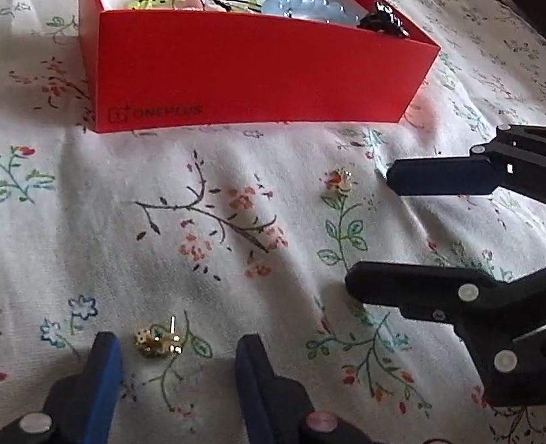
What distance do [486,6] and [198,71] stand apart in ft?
1.738

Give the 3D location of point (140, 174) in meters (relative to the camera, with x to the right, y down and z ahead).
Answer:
(-0.049, -0.018, 0.146)

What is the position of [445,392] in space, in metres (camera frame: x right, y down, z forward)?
(0.068, 0.061, 0.134)

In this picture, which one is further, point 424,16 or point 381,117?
point 424,16

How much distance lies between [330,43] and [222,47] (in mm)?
51

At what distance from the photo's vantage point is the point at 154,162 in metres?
0.152

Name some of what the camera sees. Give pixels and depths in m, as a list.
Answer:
- red box (259, 67): 0.166 m
- small gold earring (156, 341): 0.113 m

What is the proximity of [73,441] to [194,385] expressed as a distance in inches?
1.92

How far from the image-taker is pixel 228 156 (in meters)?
0.166

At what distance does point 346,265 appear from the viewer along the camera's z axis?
15.6cm

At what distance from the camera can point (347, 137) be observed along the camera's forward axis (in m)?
0.203

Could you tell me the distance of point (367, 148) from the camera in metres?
0.204

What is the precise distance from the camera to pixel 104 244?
0.125m

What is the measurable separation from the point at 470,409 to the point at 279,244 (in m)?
0.100

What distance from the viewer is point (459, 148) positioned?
242mm

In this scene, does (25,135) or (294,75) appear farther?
(294,75)

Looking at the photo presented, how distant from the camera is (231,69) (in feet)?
0.527

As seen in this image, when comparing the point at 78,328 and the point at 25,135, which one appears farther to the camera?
the point at 25,135
